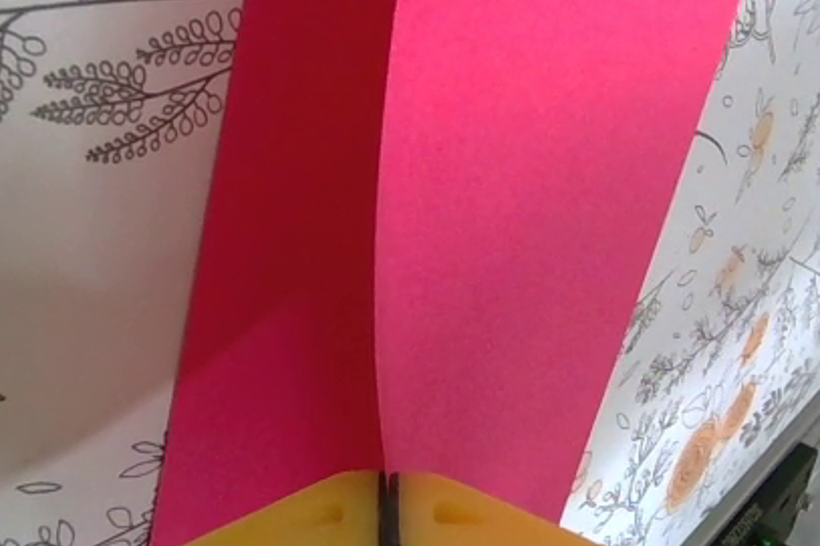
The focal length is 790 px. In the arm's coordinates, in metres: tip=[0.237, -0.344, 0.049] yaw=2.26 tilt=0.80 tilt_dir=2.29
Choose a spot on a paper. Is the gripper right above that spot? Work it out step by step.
Paper: pixel (538, 109)
Going straight down, the gripper lands at: (255, 414)
Gap right in the image: about 0.040 m
Gap up in the image: about 0.039 m
Image right, in the arm's axes = (cos(yaw), sin(yaw)) = (cos(2.26), sin(2.26)) = (-0.636, 0.772)
Image up, in the arm's axes = (-sin(yaw), cos(yaw)) = (-0.772, -0.636)
Move = gap right * image right + gap up * image up = 0.040 * (-0.636, 0.772) + 0.039 * (-0.772, -0.636) = (-0.056, 0.006) m
Target = tip + move = (0.237, -0.344) + (-0.056, 0.006) = (0.181, -0.338) m
Distance to move = sqrt((-0.056)^2 + 0.006^2) = 0.056 m
Lined up (within 0.02 m)? 0.056 >= 0.02, so no
